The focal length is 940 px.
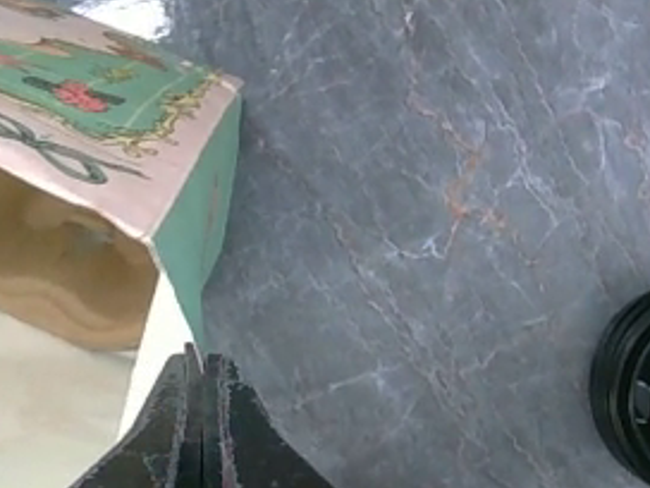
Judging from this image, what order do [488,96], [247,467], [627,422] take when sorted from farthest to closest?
[488,96]
[627,422]
[247,467]

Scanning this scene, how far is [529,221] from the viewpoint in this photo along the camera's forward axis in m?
0.423

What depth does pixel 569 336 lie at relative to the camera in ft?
1.402

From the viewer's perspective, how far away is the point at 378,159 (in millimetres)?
413

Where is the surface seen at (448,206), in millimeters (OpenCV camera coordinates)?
(53, -16, 418)

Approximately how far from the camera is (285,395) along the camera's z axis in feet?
1.354

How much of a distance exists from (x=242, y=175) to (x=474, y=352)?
12.9 centimetres

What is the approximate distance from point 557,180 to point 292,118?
12.0 cm

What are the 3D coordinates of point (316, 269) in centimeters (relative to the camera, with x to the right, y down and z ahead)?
(-0.4, 1.1, 41.2)

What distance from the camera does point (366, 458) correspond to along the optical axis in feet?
1.373

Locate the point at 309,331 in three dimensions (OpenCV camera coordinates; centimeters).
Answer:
(-0.7, 3.8, 41.3)

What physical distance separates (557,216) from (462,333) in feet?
0.218

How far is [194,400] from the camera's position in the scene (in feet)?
0.399

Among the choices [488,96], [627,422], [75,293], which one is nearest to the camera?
[75,293]

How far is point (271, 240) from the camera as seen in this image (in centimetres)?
40.9

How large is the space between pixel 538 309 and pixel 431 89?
10.8cm

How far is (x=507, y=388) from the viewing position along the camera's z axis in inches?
16.73

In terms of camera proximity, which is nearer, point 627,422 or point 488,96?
point 627,422

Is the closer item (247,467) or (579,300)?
(247,467)

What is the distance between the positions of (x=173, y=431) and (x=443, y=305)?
1.046 feet

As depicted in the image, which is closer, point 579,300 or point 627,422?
point 627,422

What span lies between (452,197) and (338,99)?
2.60 inches

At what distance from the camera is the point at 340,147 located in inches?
16.19
